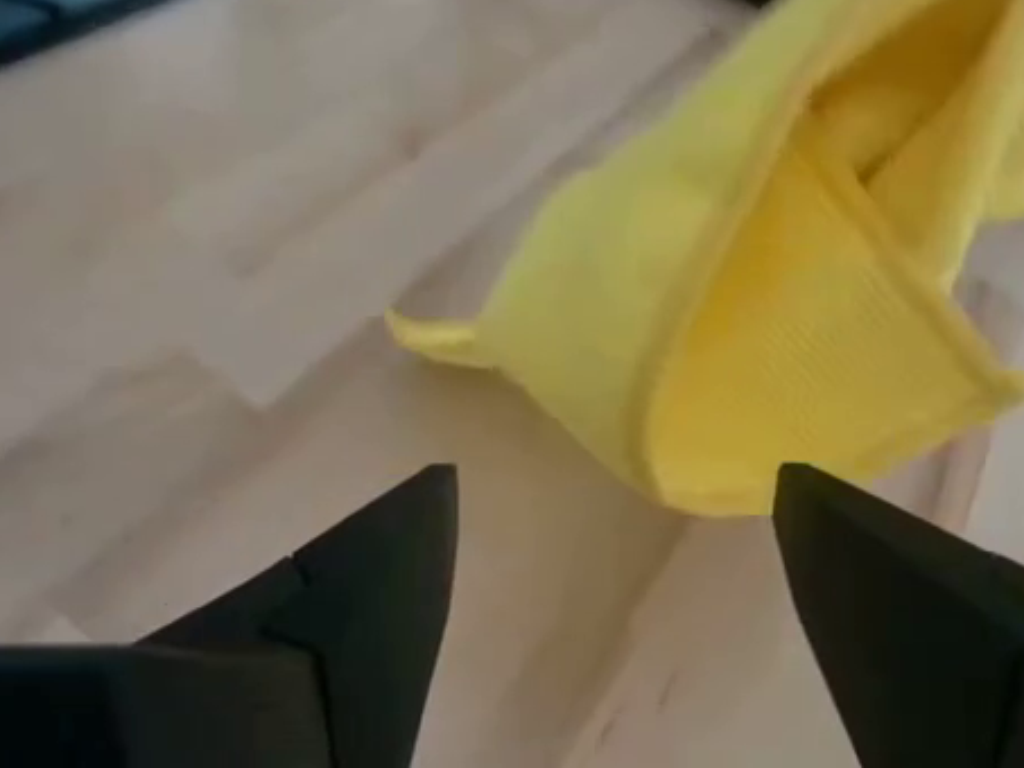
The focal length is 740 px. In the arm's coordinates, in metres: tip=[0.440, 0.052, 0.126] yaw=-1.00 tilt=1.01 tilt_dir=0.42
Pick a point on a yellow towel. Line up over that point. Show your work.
Yellow towel: at (837, 294)
Where the gripper would land: (488, 690)
Offset right in the picture ≈ 0.049 m
Offset up in the picture ≈ 0.050 m
Picture right, in the arm's axes = (cos(yaw), sin(yaw)) = (cos(-1.00), sin(-1.00)) = (0.540, -0.841)
Picture up, in the arm's axes = (-sin(yaw), cos(yaw)) = (0.841, 0.540)
Move = offset right × picture right + offset up × picture up = 0.049 × (0.540, -0.841) + 0.050 × (0.841, 0.540) = (0.069, -0.014) m
New position = tip + move = (0.440, 0.052) + (0.069, -0.014) = (0.509, 0.038) m
Distance to move = √(0.069² + (-0.014)²) = 0.070 m
Already lined up (within 0.02 m)? 0.070 ≥ 0.02, so no
